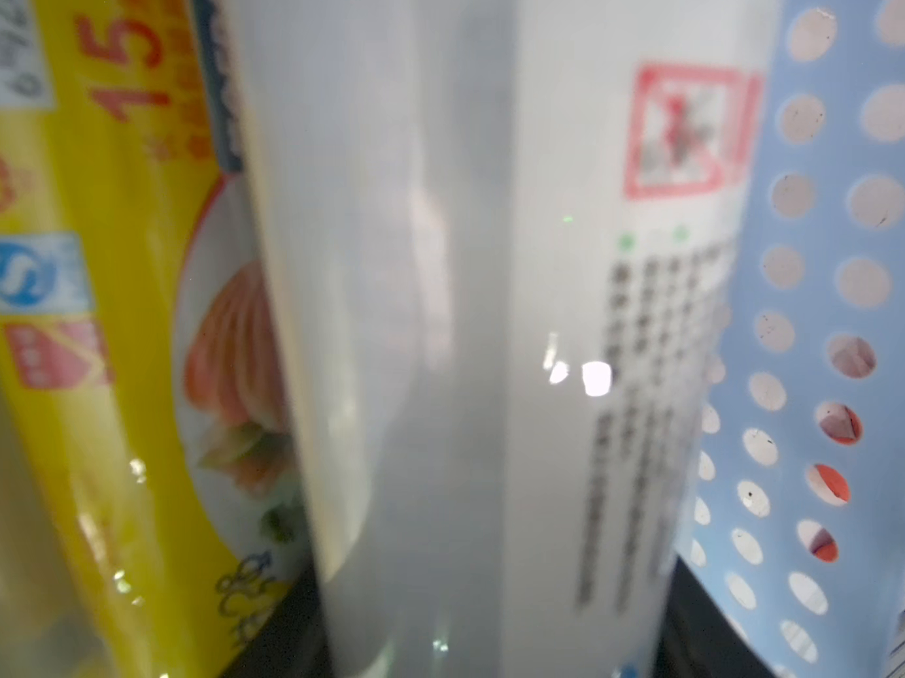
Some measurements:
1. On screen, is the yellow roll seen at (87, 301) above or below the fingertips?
The yellow roll seen at (87, 301) appears above the fingertips in the frame.
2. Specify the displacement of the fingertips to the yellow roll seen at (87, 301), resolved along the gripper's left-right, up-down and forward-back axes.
Move the gripper 54mm left, 60mm up and 13mm back.
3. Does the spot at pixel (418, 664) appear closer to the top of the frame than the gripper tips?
No.
